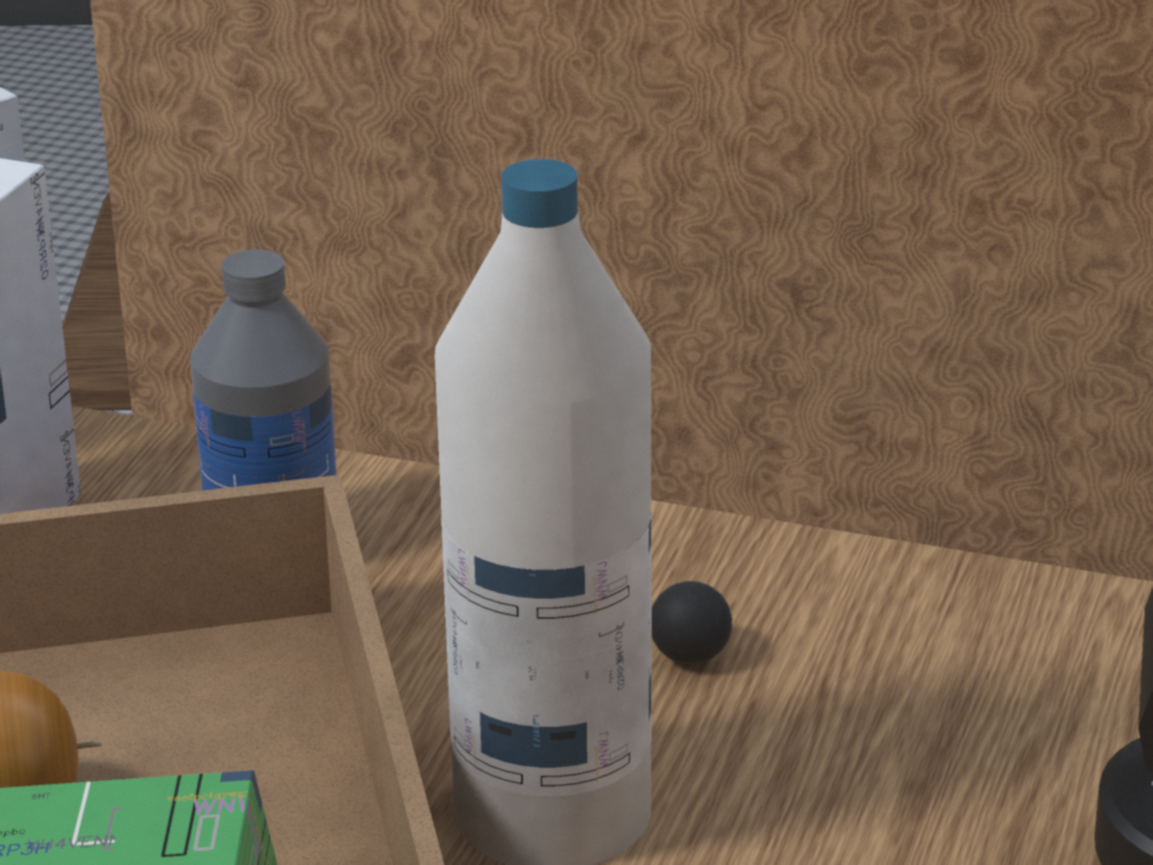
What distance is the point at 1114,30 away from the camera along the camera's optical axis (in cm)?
161.4

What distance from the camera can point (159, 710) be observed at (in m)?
1.387

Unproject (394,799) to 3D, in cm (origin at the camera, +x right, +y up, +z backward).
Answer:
(-7.6, -15.4, -124.5)

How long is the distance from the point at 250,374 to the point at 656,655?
0.238 metres

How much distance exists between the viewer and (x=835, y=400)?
178.4cm

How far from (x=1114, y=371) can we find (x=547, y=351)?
63.4 cm

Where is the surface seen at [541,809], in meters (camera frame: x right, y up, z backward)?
(-0.015, -0.161, -1.269)

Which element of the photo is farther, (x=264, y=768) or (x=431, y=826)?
(x=264, y=768)

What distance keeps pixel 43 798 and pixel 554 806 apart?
0.739 feet

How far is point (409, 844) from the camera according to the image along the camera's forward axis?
1.202m

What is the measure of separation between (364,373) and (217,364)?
45.5 centimetres

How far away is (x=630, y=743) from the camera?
4.174 feet

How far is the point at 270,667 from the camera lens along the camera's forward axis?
4.647 ft

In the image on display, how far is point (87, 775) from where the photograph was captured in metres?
1.344

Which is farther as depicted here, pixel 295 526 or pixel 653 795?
pixel 295 526

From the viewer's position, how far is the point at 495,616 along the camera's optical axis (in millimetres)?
1226

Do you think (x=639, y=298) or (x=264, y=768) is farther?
(x=639, y=298)
